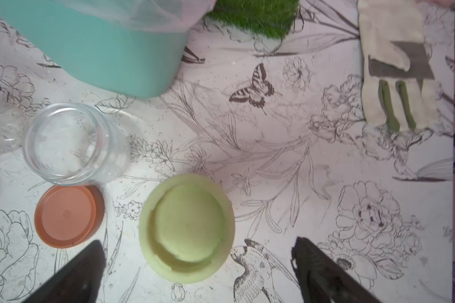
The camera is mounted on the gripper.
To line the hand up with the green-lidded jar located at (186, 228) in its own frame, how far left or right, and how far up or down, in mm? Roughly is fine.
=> Left by 11mm and down by 46mm.
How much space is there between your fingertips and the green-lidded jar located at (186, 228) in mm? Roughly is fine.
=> 70mm.
